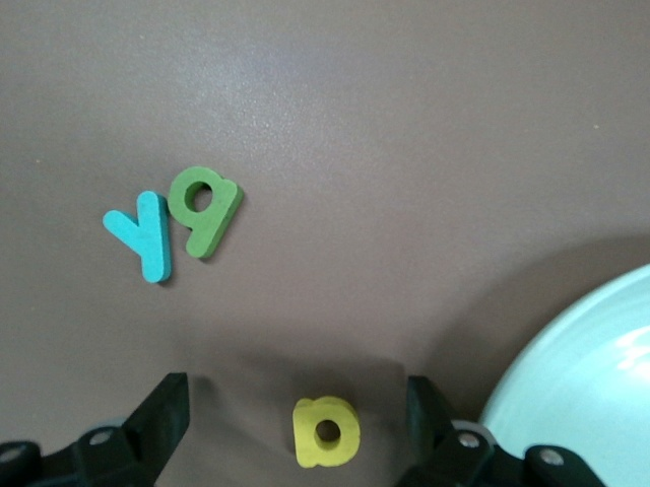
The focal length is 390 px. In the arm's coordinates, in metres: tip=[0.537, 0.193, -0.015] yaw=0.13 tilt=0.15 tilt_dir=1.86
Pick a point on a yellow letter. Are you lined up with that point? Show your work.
Yellow letter: at (315, 450)
Where the gripper would land: (301, 387)
Gap right in the picture ≈ 0.007 m
Gap up in the picture ≈ -0.019 m
Picture right, in the arm's axes = (cos(yaw), sin(yaw)) = (cos(0.13), sin(0.13)) = (0.992, 0.130)
Picture up, in the arm's axes = (-sin(yaw), cos(yaw)) = (-0.130, 0.992)
Move = gap right × picture right + gap up × picture up = 0.007 × (0.992, 0.130) + (-0.019) × (-0.130, 0.992) = (0.009, -0.018) m
Goal = tip + move = (0.537, 0.193) + (0.009, -0.018) = (0.546, 0.175) m
Length of the move = √(0.009² + (-0.018)²) = 0.02012 m
Lined up (within 0.02 m)? 0.02012 ≥ 0.02, so no
